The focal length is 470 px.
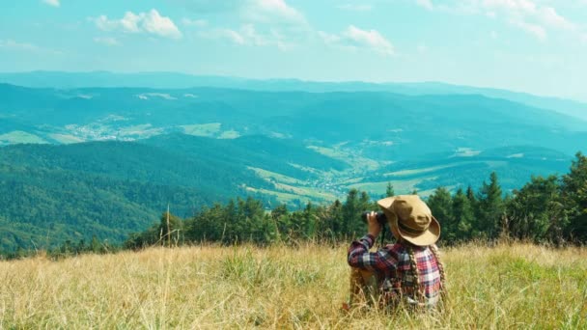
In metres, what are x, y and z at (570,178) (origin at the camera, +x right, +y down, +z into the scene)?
(23.60, 1.19, 39.78)

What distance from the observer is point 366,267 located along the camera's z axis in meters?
3.91

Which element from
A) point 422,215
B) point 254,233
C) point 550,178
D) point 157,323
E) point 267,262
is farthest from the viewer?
point 254,233

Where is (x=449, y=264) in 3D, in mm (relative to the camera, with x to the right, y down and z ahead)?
(2188, 1402, 6543)

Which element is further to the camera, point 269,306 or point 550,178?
point 550,178

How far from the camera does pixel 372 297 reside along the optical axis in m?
3.56

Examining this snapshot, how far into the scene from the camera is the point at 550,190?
40.8 metres

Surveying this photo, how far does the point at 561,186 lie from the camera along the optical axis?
42.8 meters

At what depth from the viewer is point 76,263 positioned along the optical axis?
710cm

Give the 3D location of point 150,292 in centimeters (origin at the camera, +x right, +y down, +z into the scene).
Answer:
(-116, 103, 377)

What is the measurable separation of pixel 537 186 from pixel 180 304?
146ft

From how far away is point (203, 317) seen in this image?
3322 millimetres

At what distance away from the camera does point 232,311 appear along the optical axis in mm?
3836

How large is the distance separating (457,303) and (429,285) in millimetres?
270

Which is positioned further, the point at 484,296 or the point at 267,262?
the point at 267,262

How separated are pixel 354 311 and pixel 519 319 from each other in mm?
1230

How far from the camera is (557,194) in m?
40.0

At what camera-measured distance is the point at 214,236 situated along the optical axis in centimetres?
5525

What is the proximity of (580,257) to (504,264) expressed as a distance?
208 centimetres

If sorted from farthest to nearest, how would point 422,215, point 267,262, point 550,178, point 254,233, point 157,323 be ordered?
point 254,233
point 550,178
point 267,262
point 422,215
point 157,323

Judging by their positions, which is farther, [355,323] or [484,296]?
[484,296]

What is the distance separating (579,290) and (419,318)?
2.16 metres

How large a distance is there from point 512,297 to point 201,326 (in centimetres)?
252
